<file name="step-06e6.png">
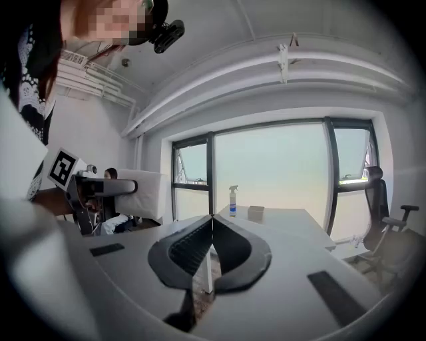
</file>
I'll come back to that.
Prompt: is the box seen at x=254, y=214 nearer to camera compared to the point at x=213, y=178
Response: yes

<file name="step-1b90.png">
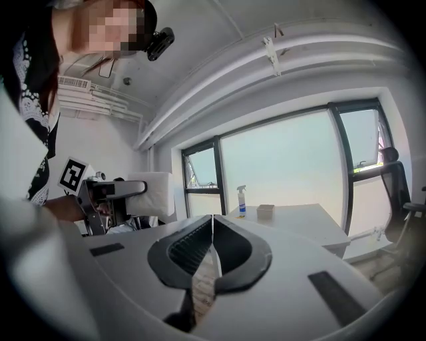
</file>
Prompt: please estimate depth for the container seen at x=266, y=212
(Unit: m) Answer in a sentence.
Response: I'd estimate 0.64 m.

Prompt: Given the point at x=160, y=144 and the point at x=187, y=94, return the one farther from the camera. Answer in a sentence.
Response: It would be the point at x=160, y=144.

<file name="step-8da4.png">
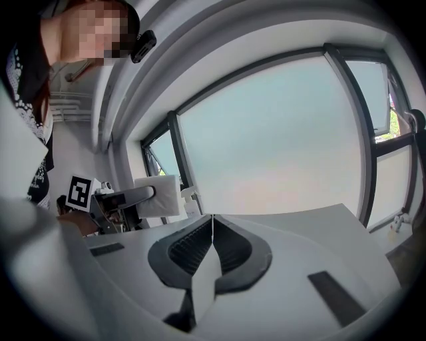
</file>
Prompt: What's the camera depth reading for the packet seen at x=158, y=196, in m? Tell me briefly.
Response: Somewhere near 0.19 m.

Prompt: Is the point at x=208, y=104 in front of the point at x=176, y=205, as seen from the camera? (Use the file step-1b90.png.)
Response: yes

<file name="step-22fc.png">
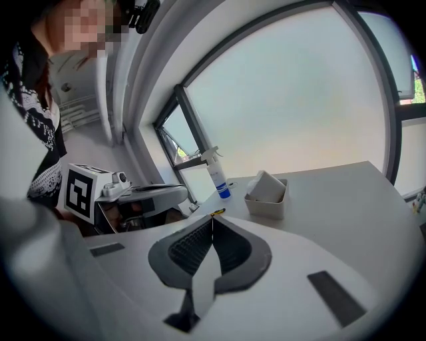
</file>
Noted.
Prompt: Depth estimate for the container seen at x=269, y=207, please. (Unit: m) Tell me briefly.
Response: Around 0.25 m.

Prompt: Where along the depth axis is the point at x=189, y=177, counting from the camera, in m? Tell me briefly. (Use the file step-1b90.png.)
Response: Around 2.11 m.

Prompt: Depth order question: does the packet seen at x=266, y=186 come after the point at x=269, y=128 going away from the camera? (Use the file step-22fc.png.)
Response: no

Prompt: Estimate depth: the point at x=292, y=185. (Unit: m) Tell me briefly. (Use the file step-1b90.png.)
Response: Maybe 1.02 m.

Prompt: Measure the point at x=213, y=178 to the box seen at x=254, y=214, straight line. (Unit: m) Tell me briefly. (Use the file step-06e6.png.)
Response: 0.89 m or so.

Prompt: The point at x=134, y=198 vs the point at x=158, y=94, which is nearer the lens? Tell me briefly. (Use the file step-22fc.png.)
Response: The point at x=134, y=198, I think.

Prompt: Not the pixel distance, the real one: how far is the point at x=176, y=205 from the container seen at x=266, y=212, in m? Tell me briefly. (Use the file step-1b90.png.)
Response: Looks like 1.66 m.

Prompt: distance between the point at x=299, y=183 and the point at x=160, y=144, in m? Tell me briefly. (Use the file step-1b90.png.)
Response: Somewhere around 2.71 m.

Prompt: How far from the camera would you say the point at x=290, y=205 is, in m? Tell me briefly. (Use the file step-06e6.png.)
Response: 1.05 m.

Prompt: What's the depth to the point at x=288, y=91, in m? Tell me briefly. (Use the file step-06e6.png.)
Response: Around 0.79 m.

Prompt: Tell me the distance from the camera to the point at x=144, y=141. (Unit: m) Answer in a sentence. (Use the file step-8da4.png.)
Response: The camera is 1.43 m from the point at x=144, y=141.

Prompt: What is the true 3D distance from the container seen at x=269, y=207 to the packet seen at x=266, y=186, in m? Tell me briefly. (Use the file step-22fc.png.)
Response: Somewhere around 0.06 m.

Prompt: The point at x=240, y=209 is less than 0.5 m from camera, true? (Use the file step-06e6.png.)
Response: no

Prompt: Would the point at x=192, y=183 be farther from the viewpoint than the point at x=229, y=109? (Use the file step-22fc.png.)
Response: yes

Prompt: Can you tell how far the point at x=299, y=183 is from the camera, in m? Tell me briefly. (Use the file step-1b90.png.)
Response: Depth: 0.97 m.

